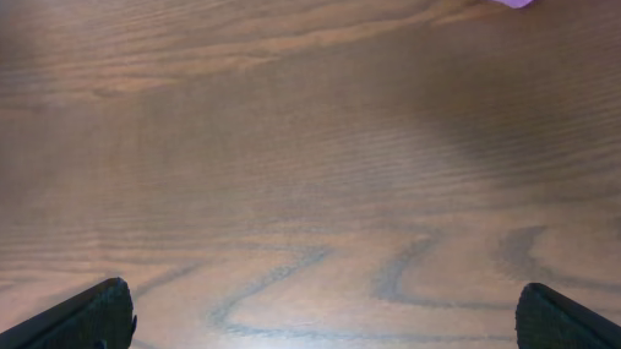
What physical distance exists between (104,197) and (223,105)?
0.473ft

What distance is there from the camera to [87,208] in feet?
1.262

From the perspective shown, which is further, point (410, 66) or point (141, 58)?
point (141, 58)

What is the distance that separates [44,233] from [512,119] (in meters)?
0.436

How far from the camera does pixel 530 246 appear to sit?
276 mm

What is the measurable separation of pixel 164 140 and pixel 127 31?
0.467 feet

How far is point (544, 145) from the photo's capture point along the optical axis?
0.289m

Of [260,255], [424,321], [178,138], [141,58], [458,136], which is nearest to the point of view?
[424,321]

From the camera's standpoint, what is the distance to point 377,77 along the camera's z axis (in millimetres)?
338

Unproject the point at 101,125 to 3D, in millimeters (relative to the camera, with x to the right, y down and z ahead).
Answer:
(-212, -50, 405)

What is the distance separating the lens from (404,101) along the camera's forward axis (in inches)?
12.83

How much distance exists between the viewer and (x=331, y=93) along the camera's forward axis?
34.5 cm

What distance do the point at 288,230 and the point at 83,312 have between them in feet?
0.817

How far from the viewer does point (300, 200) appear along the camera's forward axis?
1.082 feet

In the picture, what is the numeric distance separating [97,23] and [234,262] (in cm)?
31.7

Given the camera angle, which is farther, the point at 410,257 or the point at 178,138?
the point at 178,138

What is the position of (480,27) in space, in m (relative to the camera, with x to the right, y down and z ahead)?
(0.142, -0.122, 0.323)

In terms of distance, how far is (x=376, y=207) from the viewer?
311 millimetres

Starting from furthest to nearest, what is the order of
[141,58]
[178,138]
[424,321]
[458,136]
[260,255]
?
[141,58] > [178,138] > [260,255] > [458,136] > [424,321]

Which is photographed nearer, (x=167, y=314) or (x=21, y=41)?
(x=167, y=314)

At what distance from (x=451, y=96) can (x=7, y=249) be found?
17.44 inches

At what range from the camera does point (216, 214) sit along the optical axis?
34.7 centimetres

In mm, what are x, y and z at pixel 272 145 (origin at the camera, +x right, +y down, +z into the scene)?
(-33, -26, 349)
